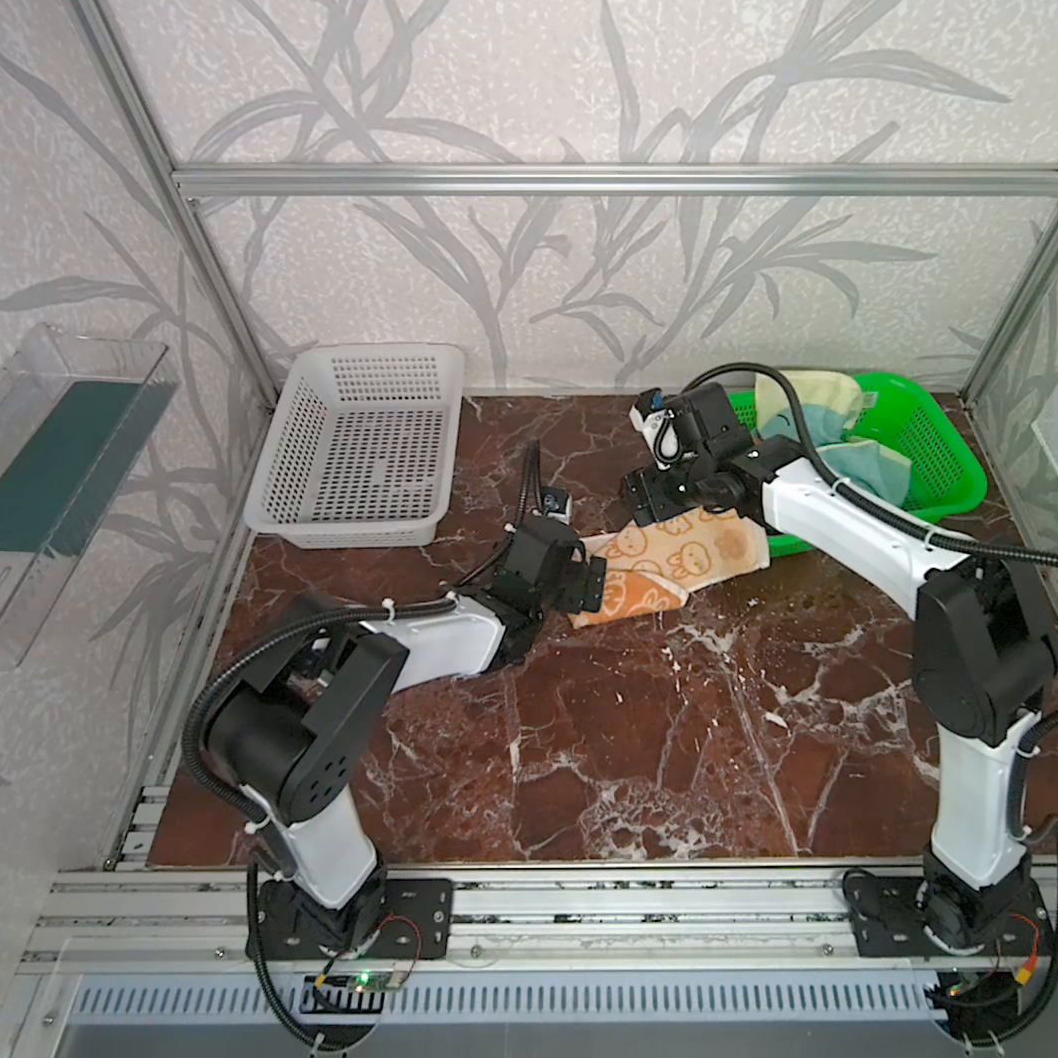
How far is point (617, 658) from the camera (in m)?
0.94
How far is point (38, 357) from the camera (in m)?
0.77
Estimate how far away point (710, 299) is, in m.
1.15
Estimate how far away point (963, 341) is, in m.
1.21
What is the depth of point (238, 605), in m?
0.99
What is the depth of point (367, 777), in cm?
85.1
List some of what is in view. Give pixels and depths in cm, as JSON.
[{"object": "white plastic basket", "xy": [362, 453], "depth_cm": 115.6}]
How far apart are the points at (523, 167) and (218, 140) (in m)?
0.39
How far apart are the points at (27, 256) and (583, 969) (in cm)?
91.0
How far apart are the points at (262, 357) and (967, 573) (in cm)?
106.7
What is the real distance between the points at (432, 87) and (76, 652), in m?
0.77
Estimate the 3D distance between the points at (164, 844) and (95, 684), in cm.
19.8
